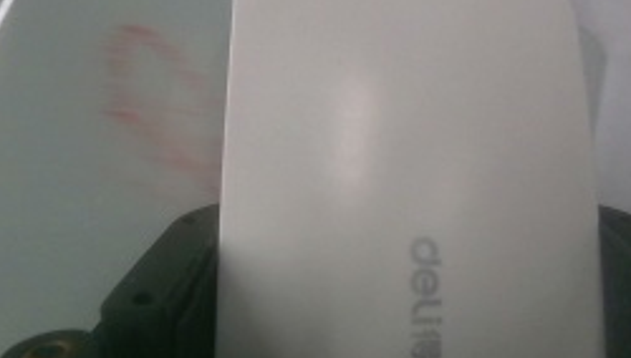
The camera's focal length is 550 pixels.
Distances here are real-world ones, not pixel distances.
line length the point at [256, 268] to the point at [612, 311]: 0.055 m
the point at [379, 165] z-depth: 0.083 m
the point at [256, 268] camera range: 0.081 m
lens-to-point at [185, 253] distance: 0.081 m
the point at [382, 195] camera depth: 0.082 m
